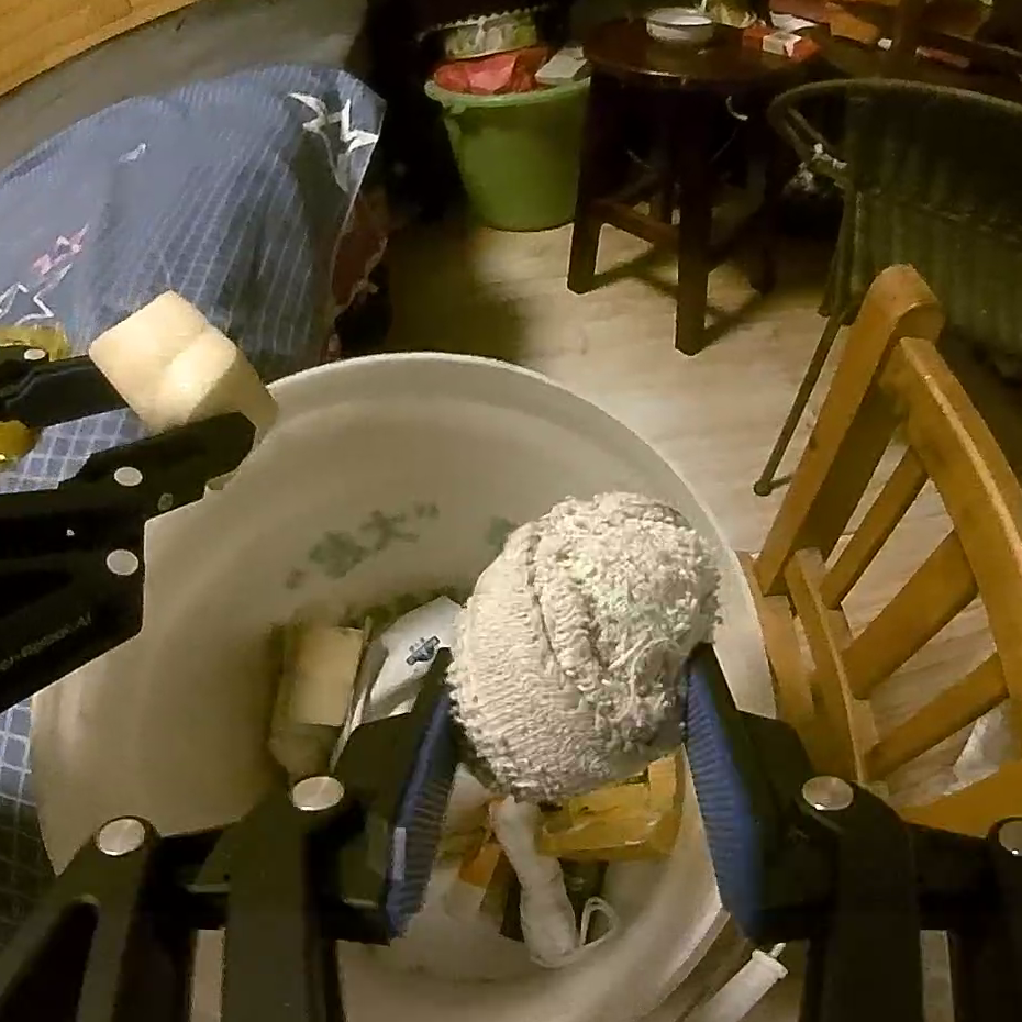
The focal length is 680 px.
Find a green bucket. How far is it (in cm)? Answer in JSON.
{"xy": [517, 146], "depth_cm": 105.3}
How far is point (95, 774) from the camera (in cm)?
17.5
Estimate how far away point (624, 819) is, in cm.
24.3
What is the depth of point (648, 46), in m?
0.741
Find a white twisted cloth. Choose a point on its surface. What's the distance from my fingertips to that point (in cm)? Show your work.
Where the fingertips would meet: at (581, 678), depth ≈ 12.9 cm
White twisted cloth: at (589, 613), depth ≈ 10.8 cm
Ahead = object depth - fingertip depth = 10.8 - 12.9 = -2.1 cm
Right of the fingertips ≈ 0.1 cm
Down from the fingertips ≈ -1.7 cm
Straight-line distance = √(ahead² + right² + down²) = √((-2.1)² + 0.1² + (-1.7)²) = 2.7 cm
